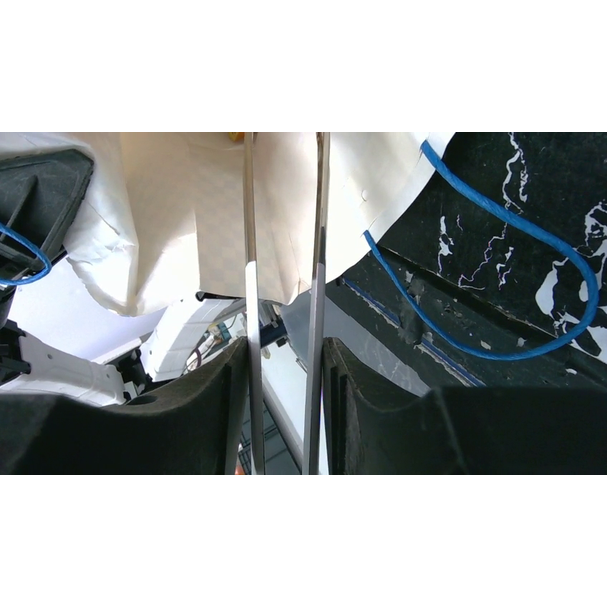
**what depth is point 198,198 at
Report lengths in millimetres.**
266

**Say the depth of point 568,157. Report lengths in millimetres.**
117

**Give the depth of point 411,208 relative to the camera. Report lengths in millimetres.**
207

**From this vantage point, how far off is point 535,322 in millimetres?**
163

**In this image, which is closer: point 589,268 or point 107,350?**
point 589,268

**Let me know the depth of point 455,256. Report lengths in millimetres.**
192

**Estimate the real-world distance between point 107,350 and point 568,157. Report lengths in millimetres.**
872

